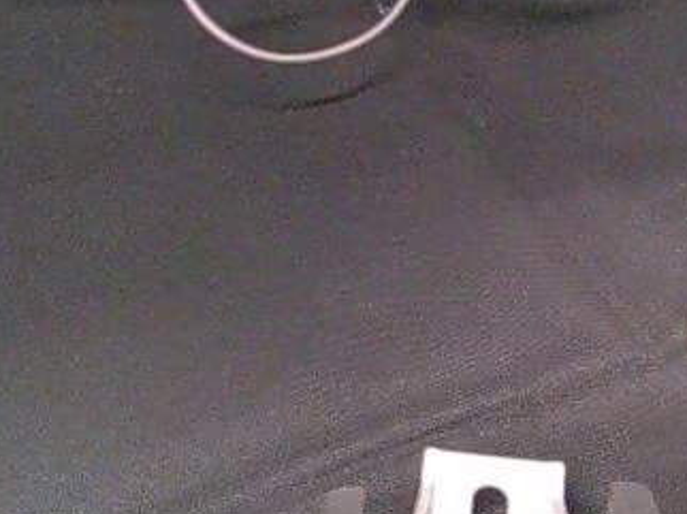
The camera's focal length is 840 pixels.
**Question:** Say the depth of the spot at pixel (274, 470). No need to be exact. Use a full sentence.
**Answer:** The spot at pixel (274, 470) sits 0.22 m from the camera.

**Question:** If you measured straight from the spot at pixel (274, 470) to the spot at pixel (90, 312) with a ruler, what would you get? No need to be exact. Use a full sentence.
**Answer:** Measured in 3D, the distance from the spot at pixel (274, 470) to the spot at pixel (90, 312) is 0.08 m.

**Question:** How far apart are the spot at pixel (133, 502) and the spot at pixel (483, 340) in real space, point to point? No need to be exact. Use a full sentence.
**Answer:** In the real scene, the spot at pixel (133, 502) and the spot at pixel (483, 340) are separated by 0.10 m, point to point.

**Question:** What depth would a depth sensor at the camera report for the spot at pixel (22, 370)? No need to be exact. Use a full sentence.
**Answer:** Relative to the camera, the spot at pixel (22, 370) sits at a depth of 0.24 m.

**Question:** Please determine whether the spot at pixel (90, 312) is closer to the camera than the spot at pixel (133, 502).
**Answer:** no

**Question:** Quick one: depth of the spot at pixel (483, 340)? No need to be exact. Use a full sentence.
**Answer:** From the lens, the spot at pixel (483, 340) is about 0.24 m away.

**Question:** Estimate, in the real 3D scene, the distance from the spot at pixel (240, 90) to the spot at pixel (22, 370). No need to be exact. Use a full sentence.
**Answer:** Taking depth into account, the spot at pixel (240, 90) and the spot at pixel (22, 370) are 0.13 m apart.

